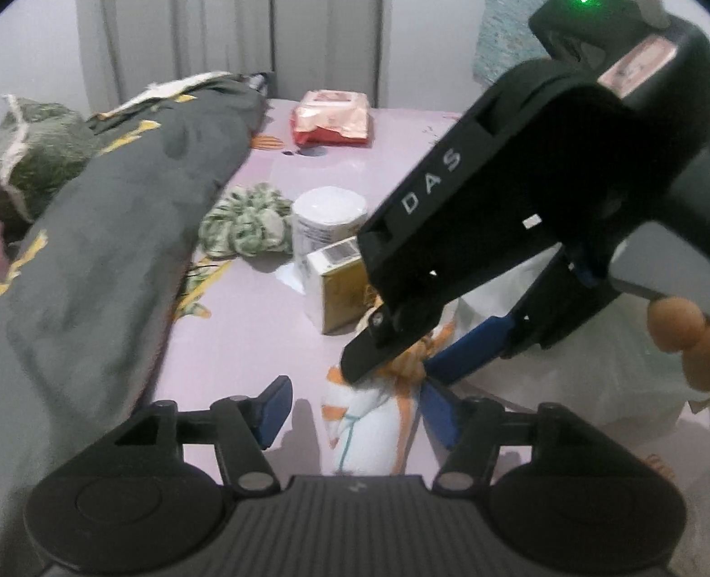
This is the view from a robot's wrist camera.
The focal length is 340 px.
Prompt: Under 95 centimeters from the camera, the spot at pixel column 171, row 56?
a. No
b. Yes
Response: a

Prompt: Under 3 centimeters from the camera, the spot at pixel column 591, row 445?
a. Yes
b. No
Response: b

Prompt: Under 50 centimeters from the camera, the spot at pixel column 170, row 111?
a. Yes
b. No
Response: a

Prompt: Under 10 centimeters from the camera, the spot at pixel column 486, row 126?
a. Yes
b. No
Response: a

